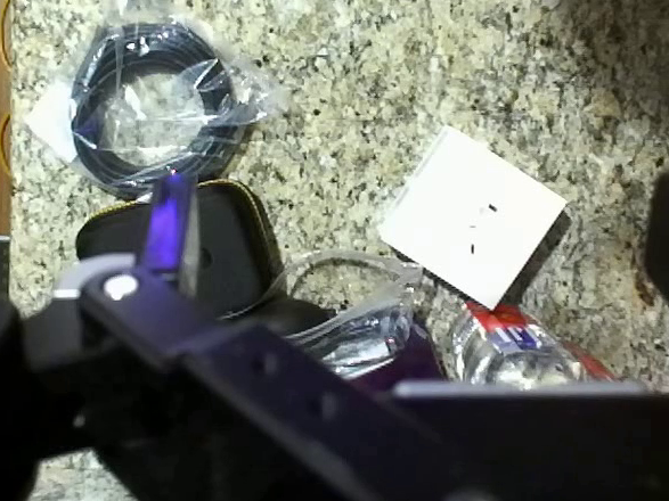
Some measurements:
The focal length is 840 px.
Operator: From this photo, how wide is the packaging at (148, 108)?
[1] 0.47 m
[2] 0.14 m
[3] 0.26 m
Robot: 2
Operator: what is distance of the packaging at (148, 108) to the camera
[1] 0.20 m
[2] 0.36 m
[3] 0.11 m
[4] 0.66 m
Robot: 4
